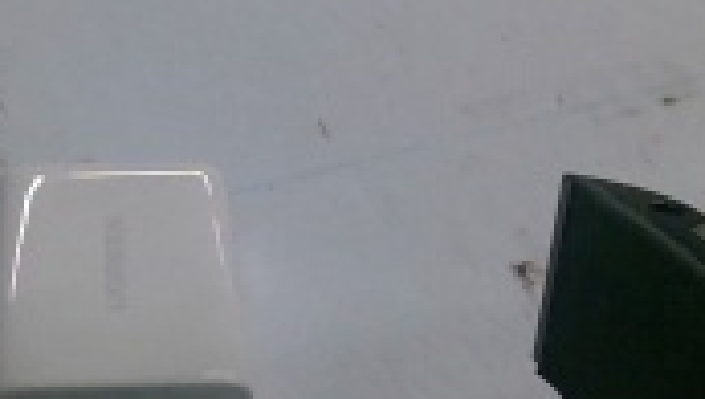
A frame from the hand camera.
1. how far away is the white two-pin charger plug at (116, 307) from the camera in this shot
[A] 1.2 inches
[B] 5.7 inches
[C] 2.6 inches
B
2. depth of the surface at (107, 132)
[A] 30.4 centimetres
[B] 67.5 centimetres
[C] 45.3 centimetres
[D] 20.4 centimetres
D
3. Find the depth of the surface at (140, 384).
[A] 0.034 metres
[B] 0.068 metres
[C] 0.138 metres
C
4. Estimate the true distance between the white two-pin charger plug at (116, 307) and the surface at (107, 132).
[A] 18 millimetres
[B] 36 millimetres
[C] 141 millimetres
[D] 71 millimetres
D
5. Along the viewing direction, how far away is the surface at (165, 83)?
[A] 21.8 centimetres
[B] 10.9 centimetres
A
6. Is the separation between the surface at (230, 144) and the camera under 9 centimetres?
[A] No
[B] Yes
A
